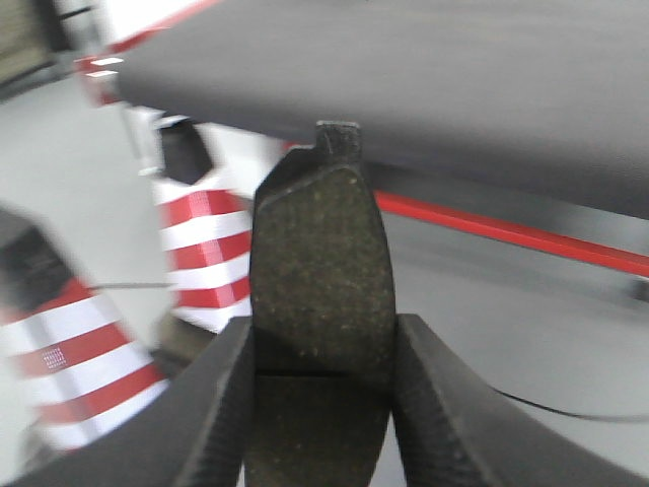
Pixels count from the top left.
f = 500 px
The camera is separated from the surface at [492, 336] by 138.3 cm.
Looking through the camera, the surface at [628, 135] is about 61.2 cm away.
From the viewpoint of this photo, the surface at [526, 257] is 159.3 cm away.
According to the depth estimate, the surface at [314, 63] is 85.1 cm from the camera.
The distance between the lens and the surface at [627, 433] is 115.8 cm.
